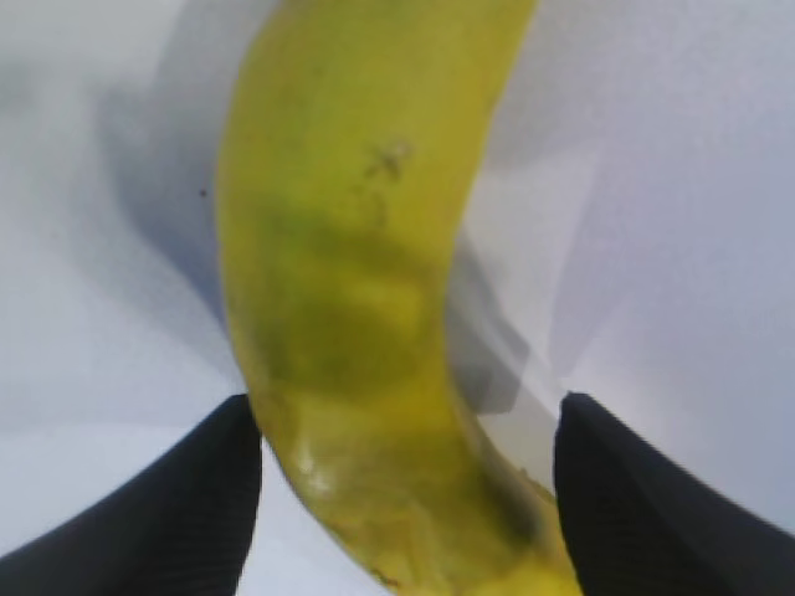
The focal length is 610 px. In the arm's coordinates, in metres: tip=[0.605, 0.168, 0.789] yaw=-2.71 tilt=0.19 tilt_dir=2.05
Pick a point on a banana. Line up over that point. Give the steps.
Banana: at (365, 98)
Where the gripper would land: (409, 438)
Offset right in the picture: about -0.007 m
Offset up in the picture: about 0.069 m
Picture right, in the arm's axes = (cos(yaw), sin(yaw)) = (cos(-2.71), sin(-2.71)) = (-0.908, -0.418)
Picture up, in the arm's axes = (-sin(yaw), cos(yaw)) = (0.418, -0.908)
Move = offset right * picture right + offset up * picture up = -0.007 * (-0.908, -0.418) + 0.069 * (0.418, -0.908) = (0.035, -0.060) m
New position = tip + move = (0.605, 0.168) + (0.035, -0.060) = (0.640, 0.108) m
Distance to move = sqrt(0.035^2 + (-0.060)^2) = 0.069 m
Lined up before the move (within 0.02 m)? 0.069 >= 0.02, so no
